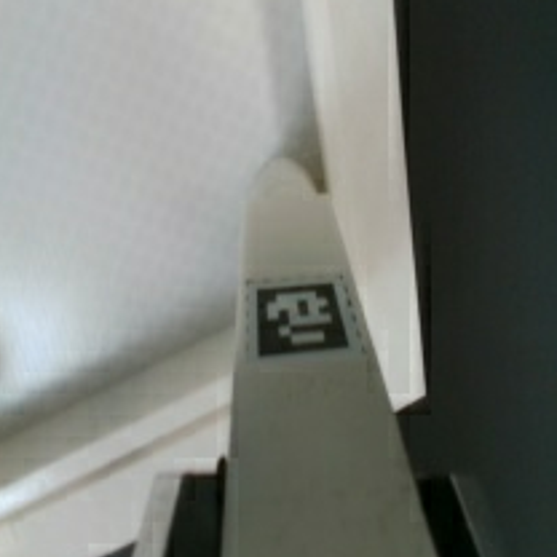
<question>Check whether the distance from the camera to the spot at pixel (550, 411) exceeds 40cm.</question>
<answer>No.</answer>
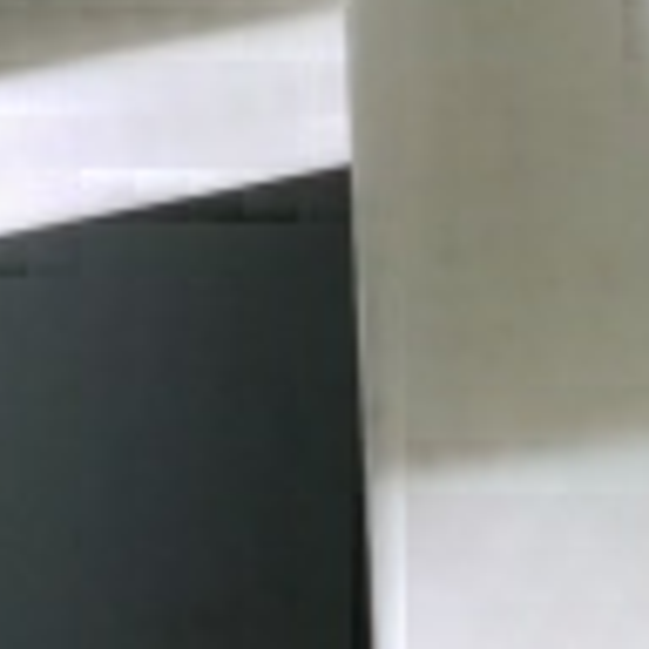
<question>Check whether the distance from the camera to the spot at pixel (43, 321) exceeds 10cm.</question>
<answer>Yes.</answer>
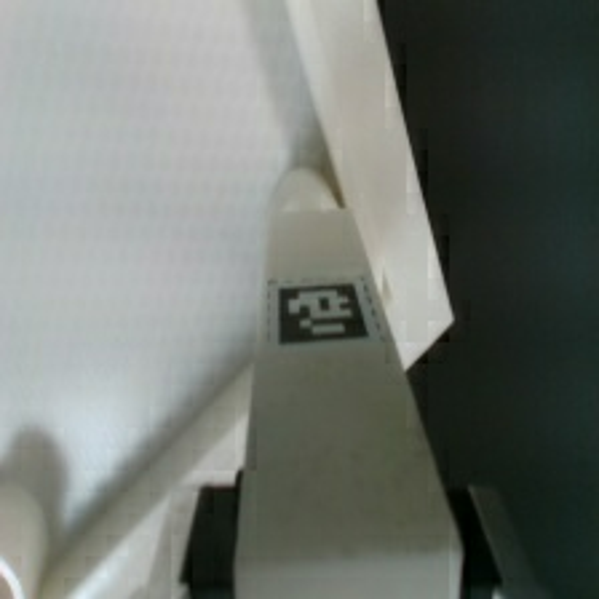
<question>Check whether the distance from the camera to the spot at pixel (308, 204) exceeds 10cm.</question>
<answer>Yes.</answer>
